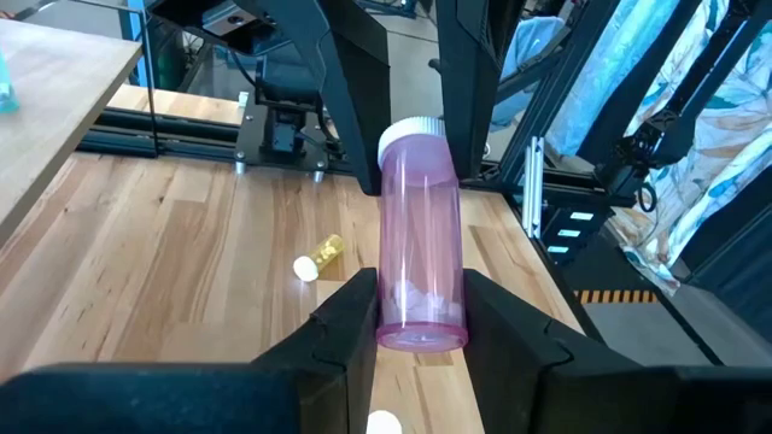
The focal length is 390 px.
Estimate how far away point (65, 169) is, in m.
0.454
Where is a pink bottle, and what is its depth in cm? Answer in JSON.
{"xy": [417, 245], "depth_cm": 9.6}
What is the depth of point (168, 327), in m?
0.341
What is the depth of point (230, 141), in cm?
56.3
